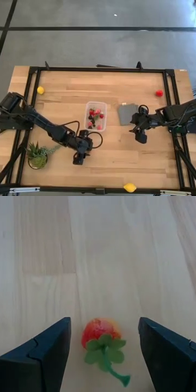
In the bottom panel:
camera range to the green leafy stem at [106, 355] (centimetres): 11.4
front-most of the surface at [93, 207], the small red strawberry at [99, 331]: small red strawberry at [99, 331]
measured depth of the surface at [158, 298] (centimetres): 14.3
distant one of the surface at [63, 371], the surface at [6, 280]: surface at [6, 280]
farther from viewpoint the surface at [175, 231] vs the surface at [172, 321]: surface at [175, 231]
